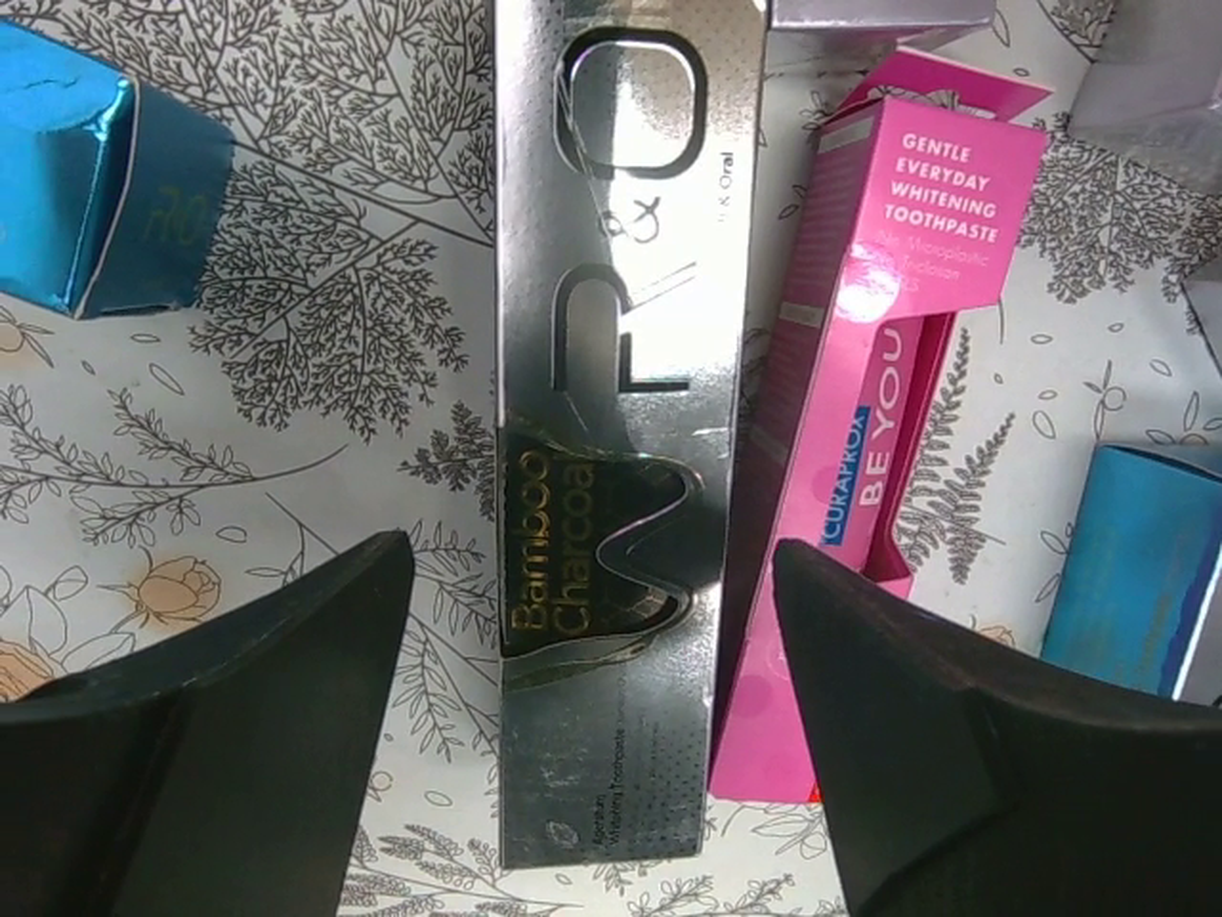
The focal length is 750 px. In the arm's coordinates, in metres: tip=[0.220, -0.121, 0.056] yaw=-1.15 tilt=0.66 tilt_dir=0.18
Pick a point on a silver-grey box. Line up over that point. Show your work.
Silver-grey box: at (1148, 104)
Where the gripper would land: (589, 556)
Error right in the picture: about 0.125 m
Error up in the picture: about 0.091 m
Picture right, in the arm's axes = (cos(yaw), sin(yaw)) = (cos(-1.15), sin(-1.15)) = (0.408, -0.913)
Picture up, in the arm's axes = (-sin(yaw), cos(yaw)) = (0.913, 0.408)
Move = error right * picture right + error up * picture up = 0.125 * (0.408, -0.913) + 0.091 * (0.913, 0.408) = (0.134, -0.077) m
New position = tip + move = (0.220, -0.121) + (0.134, -0.077) = (0.354, -0.198) m
Distance to move = sqrt(0.134^2 + (-0.077)^2) = 0.155 m
Lined up before moving (within 0.02 m)? 0.155 >= 0.02, so no
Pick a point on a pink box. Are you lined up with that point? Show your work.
Pink box: at (919, 195)
Where the gripper would land: (589, 556)
Error right in the picture: about 0.066 m
Error up in the picture: about 0.070 m
Picture right, in the arm's axes = (cos(yaw), sin(yaw)) = (cos(-1.15), sin(-1.15)) = (0.408, -0.913)
Picture up, in the arm's axes = (-sin(yaw), cos(yaw)) = (0.913, 0.408)
Move = error right * picture right + error up * picture up = 0.066 * (0.408, -0.913) + 0.070 * (0.913, 0.408) = (0.091, -0.032) m
New position = tip + move = (0.220, -0.121) + (0.091, -0.032) = (0.311, -0.153) m
Distance to move = sqrt(0.091^2 + (-0.032)^2) = 0.096 m
Lined up (within 0.02 m)? 0.096 >= 0.02, so no
